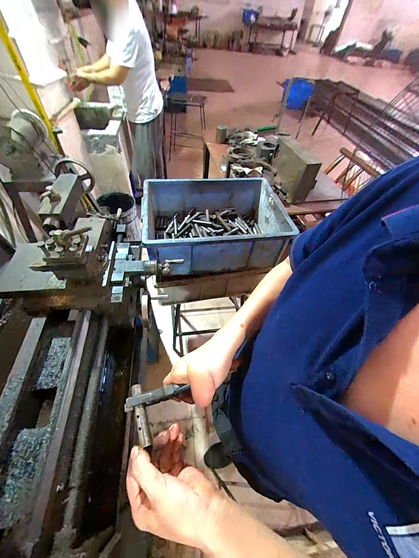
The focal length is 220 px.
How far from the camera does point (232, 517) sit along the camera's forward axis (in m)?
0.24

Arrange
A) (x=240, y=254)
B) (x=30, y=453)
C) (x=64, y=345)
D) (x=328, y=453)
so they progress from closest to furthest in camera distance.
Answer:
1. (x=328, y=453)
2. (x=30, y=453)
3. (x=64, y=345)
4. (x=240, y=254)

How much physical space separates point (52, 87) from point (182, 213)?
947 mm

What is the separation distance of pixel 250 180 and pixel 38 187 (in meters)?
0.93

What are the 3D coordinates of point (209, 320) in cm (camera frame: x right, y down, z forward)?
(0.1, 29.7, 157.7)

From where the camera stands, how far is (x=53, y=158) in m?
1.06

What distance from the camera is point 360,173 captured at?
158.1 centimetres

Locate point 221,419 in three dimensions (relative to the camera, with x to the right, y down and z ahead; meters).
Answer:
(0.024, 0.285, 0.447)

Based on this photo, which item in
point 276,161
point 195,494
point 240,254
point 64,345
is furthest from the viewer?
point 276,161

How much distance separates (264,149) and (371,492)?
1560 millimetres

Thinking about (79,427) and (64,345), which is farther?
(64,345)

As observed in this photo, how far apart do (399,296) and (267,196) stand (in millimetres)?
796

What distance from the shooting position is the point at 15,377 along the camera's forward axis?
1.371 feet

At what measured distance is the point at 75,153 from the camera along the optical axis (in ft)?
4.65

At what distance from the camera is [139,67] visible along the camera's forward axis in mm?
1359

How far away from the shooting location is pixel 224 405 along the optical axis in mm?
461

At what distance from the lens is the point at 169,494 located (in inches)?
9.17

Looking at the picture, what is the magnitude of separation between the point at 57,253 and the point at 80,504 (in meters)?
0.51

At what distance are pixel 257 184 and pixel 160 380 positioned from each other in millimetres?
1201

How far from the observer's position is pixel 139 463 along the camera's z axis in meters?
0.25

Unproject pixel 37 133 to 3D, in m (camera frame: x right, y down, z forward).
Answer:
(-0.754, -0.637, 0.969)

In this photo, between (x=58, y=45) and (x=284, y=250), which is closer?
(x=284, y=250)

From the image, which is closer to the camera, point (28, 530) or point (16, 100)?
point (28, 530)
